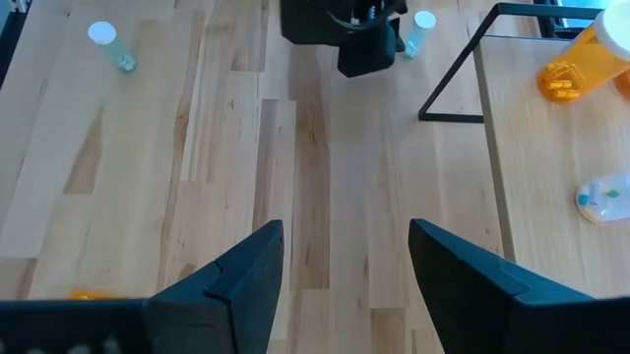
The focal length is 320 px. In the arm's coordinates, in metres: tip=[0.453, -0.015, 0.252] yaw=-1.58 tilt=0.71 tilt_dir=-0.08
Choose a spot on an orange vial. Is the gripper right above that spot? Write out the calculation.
Orange vial: at (594, 60)
Spot straight below the gripper: (318, 275)
Gap right in the picture ≈ 0.182 m
Gap up in the picture ≈ 0.135 m
Picture right, in the arm's axes = (cos(yaw), sin(yaw)) = (cos(-1.58), sin(-1.58)) = (-0.009, -1.000)
Picture up, in the arm's axes = (-sin(yaw), cos(yaw)) = (1.000, -0.009)
Move = gap right × picture right + gap up × picture up = 0.182 × (-0.009, -1.000) + 0.135 × (1.000, -0.009) = (0.133, -0.183) m
Goal = tip + move = (0.453, -0.015) + (0.133, -0.183) = (0.586, -0.198) m
Length of the move = √(0.133² + (-0.183)²) = 0.226 m
Lined up (within 0.02 m)? 0.226 ≥ 0.02, so no
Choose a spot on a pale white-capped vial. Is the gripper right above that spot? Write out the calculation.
Pale white-capped vial: at (101, 30)
Spot straight below the gripper: (318, 275)
Gap right in the picture ≈ -0.246 m
Gap up in the picture ≈ 0.252 m
Picture right, in the arm's axes = (cos(yaw), sin(yaw)) = (cos(-1.58), sin(-1.58)) = (-0.009, -1.000)
Picture up, in the arm's axes = (-sin(yaw), cos(yaw)) = (1.000, -0.009)
Move = gap right × picture right + gap up × picture up = -0.246 × (-0.009, -1.000) + 0.252 × (1.000, -0.009) = (0.254, 0.244) m
Goal = tip + move = (0.453, -0.015) + (0.254, 0.244) = (0.707, 0.229) m
Length of the move = √(0.254² + 0.244²) = 0.352 m
Lined up (within 0.02 m)? 0.352 ≥ 0.02, so no
